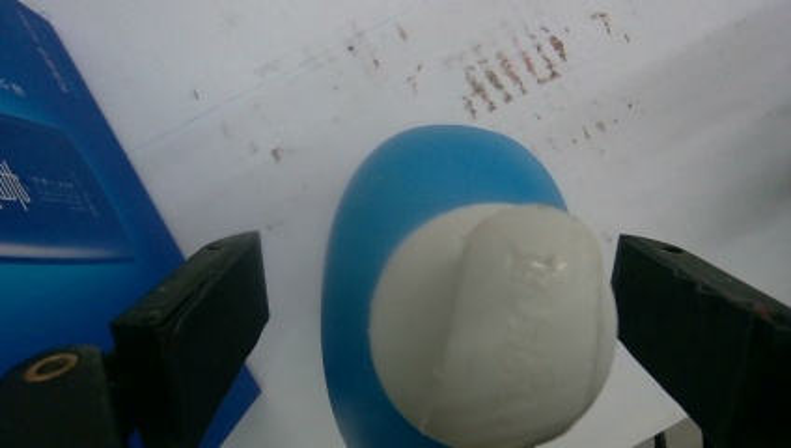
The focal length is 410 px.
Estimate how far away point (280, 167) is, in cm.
23.6
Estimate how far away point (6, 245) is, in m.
0.127
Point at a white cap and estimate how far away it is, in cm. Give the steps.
Pixel: (495, 327)
Edge pixels: (370, 324), (616, 324)
Span in the image = 616 - 370 = 246 px
Real span ~ 2.9 cm
Depth = focal length * real span / span in the image = 410 * 2.9 / 246 = 4.8 cm
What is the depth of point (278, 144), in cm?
23.6
